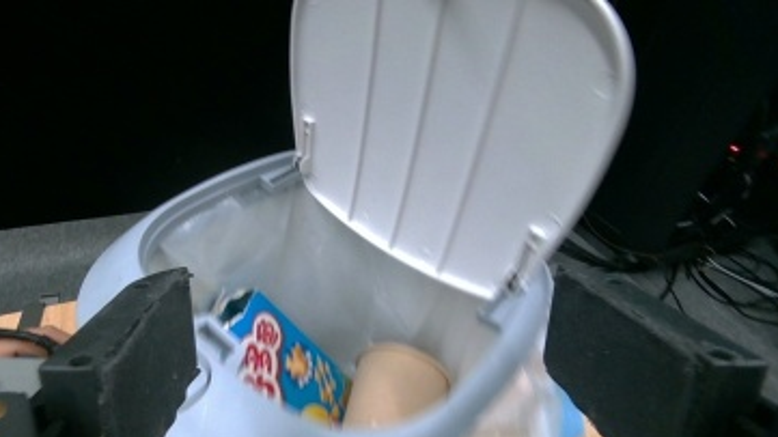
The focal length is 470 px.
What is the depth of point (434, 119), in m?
0.224
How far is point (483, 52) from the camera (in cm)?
18.9
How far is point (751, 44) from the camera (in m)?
1.151
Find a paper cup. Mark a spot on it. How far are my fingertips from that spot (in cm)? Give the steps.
Where the fingertips would meet: pixel (365, 294), depth: about 11.2 cm
Paper cup: pixel (401, 382), depth: about 31.0 cm
Forward = object depth - fingertip depth = 31.0 - 11.2 = 19.8 cm
Right of the fingertips: about 4.0 cm
Down from the fingertips: about 7.3 cm
Straight-line distance = sqrt(forward^2 + right^2 + down^2) = sqrt(19.8^2 + 4.0^2 + 7.3^2) = 21.5 cm
